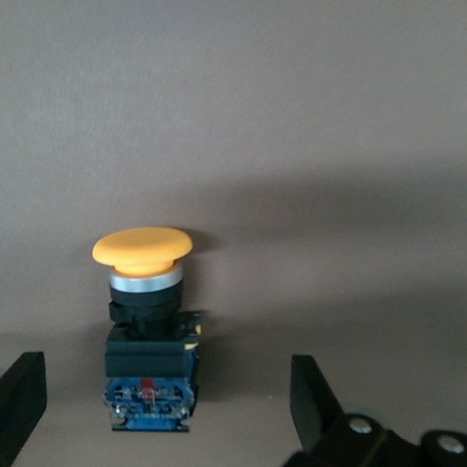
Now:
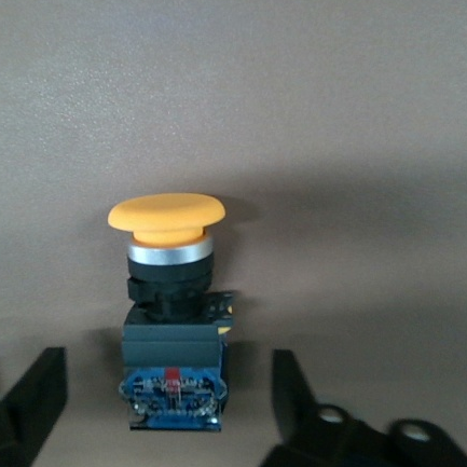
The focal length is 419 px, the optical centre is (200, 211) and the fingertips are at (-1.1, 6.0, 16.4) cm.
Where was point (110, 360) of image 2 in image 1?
[98, 370]
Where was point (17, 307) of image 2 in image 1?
[17, 324]
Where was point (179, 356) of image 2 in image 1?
[153, 368]
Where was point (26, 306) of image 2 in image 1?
[24, 323]
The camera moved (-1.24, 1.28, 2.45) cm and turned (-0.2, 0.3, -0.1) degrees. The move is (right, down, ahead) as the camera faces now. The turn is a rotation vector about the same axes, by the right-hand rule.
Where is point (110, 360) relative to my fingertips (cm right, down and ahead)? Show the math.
In image 1: (98, 370)
Lens distortion: small, but the shift is too small to rely on once the turn is undone
Estimated depth ~ 17.2 cm
Right of the camera = (x - centre x) * depth / focal length = (110 - 200) * 17.2 / 419 = -3.7 cm
Down from the camera = (y - centre y) * depth / focal length = (360 - 211) * 17.2 / 419 = 6.1 cm
From the fingertips = (right, down, depth) - fingertips = (-3.7, 6.1, 17.2) - (-1.1, 6.0, 16.4) = (-2.6, 0.1, 0.8) cm
Between the fingers? maybe
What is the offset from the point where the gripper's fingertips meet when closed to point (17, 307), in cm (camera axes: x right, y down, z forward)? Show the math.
In image 1: (17, 324)
Lens distortion: small
Corrected for the turn = (17, 324) rotated by (0.2, -0.3, 0.1) degrees = (14, 322)
Parallax in y = 322 - 307 = 15 px
Pixels from centre = 322 - 211 = 111 px
Depth = (focal length * move down - pixels from centre * move ahead) / parallax = (419 * 1.28 - 111 * 2.45) / 15 = (536.32 - 271.95) / 15 = 264.37 / 15 = 17.6 cm
Right of the camera = (x - centre x) * depth / focal length = (17 - 200) * 17.6 / 419 = -7.7 cm
Down from the camera = (y - centre y) * depth / focal length = (307 - 211) * 17.6 / 419 = 4.0 cm
From the fingertips = (right, down, depth) - fingertips = (-7.7, 4.0, 17.6) - (-1.1, 6.0, 16.4) = (-6.6, -2.0, 1.2) cm
Between the fingers? no
